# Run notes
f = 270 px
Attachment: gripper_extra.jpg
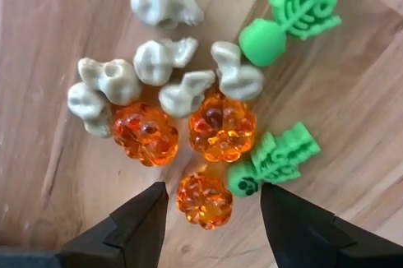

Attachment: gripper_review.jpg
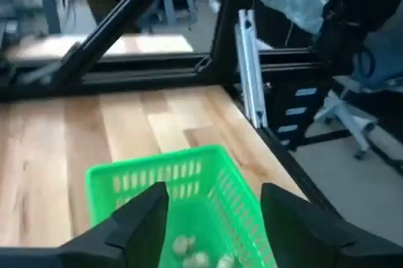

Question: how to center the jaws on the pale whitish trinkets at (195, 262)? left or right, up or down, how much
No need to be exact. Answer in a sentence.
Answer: Aiming the tool tip at the pale whitish trinkets at (195, 262) without moving forward requires 8 mm left and 101 mm down.

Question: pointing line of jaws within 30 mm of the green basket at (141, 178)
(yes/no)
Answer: no

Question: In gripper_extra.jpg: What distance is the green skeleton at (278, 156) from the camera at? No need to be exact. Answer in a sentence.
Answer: The green skeleton at (278, 156) appears at a camera distance of 96 mm.

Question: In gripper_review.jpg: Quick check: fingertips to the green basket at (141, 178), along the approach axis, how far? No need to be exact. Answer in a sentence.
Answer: The gripper's remaining advance to be level with the green basket at (141, 178) is 100 mm.

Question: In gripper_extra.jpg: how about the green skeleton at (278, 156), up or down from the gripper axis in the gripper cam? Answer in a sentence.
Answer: The gripper, to aim squarely at the green skeleton at (278, 156), must move in the image up.

